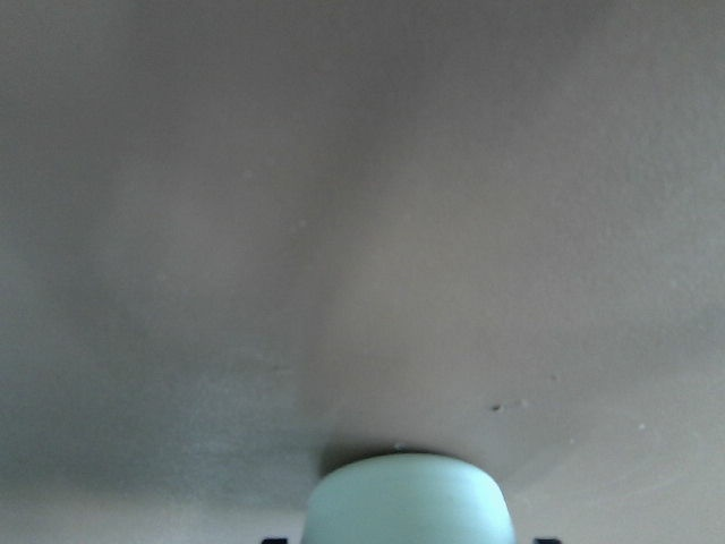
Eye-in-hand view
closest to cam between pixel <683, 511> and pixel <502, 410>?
pixel <502, 410>
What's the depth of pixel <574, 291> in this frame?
0.103 m
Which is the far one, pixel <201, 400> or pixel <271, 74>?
pixel <201, 400>
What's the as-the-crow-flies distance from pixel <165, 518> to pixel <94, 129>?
0.152 m
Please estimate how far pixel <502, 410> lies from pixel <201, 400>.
0.076 m
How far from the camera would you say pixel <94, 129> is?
0.076 m
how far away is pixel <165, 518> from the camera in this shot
0.181 m
